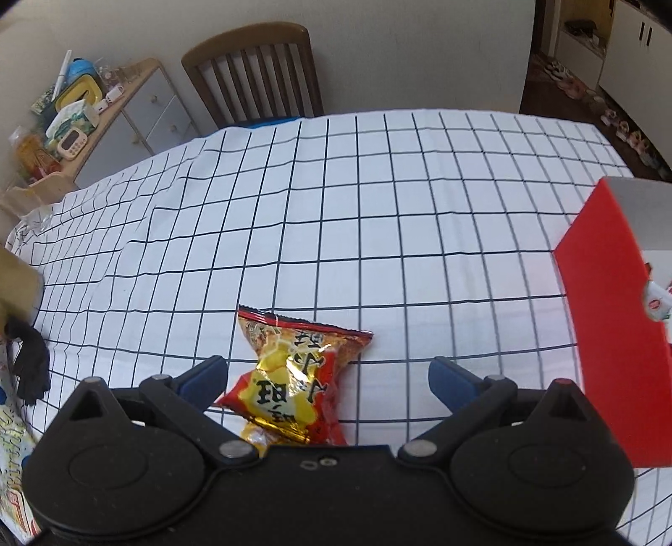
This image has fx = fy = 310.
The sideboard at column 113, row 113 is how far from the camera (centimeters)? Around 59.0 centimetres.
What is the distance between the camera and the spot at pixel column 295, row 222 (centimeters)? The spot at pixel column 295, row 222 sits about 31.3 centimetres away.
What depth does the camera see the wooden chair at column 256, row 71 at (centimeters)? 82.7 centimetres from the camera.
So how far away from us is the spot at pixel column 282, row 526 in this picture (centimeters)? The depth is 3.8 centimetres.
